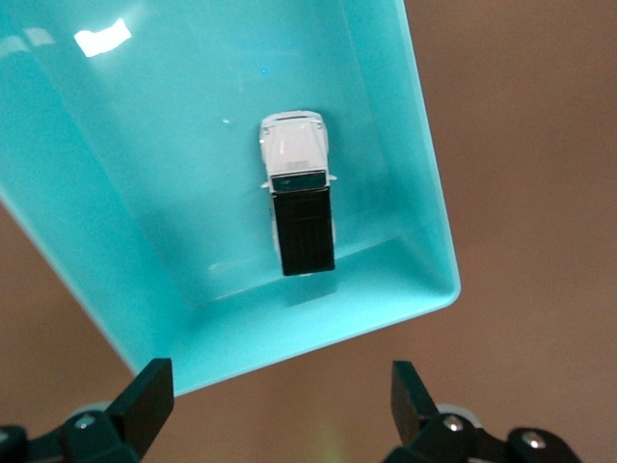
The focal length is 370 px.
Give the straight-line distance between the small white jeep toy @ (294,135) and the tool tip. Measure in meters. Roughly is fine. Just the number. 0.18
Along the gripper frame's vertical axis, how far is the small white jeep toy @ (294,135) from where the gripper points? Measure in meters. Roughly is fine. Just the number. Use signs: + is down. -0.12
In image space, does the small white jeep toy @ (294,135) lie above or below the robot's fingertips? above
